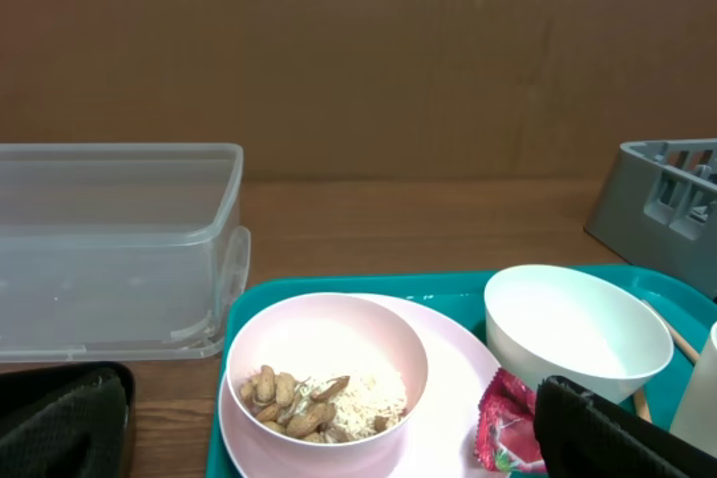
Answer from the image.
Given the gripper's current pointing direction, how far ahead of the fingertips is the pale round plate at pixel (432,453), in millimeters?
About 102 millimeters.
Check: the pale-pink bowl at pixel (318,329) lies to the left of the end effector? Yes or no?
Yes.
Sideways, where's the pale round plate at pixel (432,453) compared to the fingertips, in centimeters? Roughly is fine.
6 centimeters right.
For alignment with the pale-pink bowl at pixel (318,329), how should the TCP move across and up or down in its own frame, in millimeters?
10 millimeters left and 128 millimeters down.
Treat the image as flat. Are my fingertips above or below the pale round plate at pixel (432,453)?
Above.
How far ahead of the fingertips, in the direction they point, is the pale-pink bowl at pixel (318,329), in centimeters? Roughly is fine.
About 19 centimeters.
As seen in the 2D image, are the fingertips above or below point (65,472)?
Above.
